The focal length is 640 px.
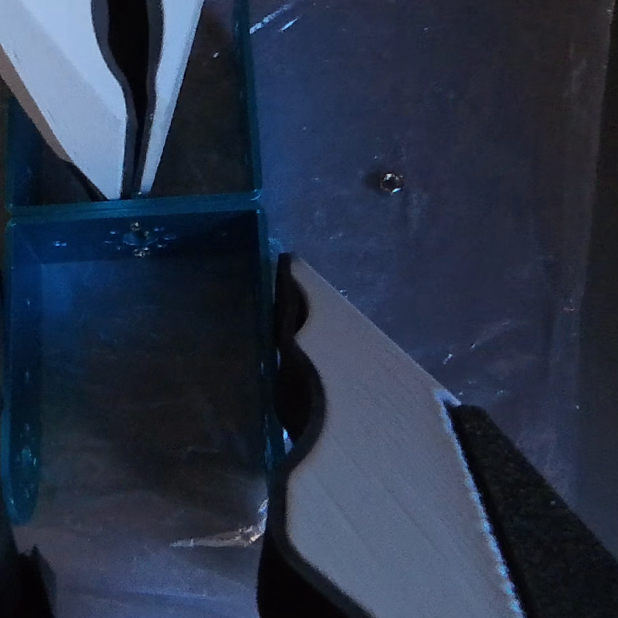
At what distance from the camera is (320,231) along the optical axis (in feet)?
0.541

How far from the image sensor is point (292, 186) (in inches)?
6.58

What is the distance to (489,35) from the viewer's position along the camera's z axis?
0.187m

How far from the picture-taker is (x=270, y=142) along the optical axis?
6.67 inches

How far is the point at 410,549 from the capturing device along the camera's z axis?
2.98 inches

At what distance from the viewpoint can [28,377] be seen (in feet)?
0.438

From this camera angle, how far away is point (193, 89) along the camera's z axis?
0.556 ft

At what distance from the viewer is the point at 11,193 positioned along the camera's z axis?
0.425 feet

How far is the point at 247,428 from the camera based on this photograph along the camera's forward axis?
0.149 m
